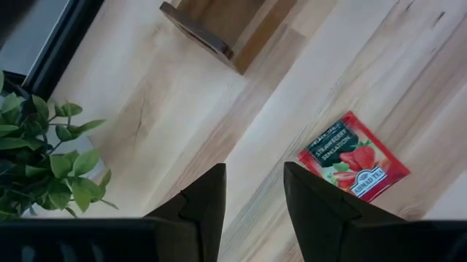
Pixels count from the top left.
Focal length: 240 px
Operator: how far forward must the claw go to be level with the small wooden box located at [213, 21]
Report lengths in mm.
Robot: Approx. 167mm.
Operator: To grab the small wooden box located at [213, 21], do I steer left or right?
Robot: Left, as far as I can tell.
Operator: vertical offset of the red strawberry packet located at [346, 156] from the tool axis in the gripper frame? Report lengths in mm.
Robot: Move the gripper 40mm down.
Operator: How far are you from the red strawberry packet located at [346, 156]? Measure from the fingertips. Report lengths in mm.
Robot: Around 143mm, I'd say.
